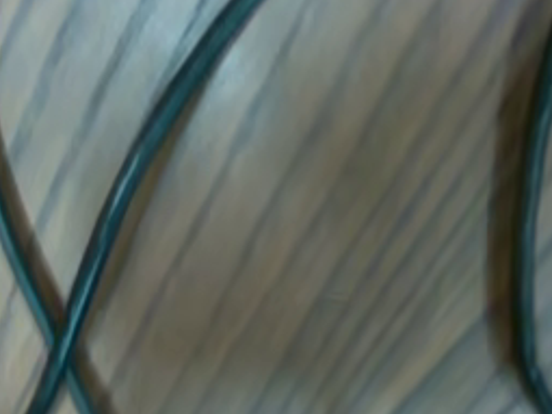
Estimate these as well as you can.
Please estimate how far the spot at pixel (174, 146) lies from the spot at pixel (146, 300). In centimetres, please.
3.4
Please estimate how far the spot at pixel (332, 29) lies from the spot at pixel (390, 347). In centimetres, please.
6.6
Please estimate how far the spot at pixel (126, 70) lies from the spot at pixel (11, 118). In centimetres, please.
2.7
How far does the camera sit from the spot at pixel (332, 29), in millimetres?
141
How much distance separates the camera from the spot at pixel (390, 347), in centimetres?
15.0
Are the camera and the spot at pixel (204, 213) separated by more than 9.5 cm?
Yep
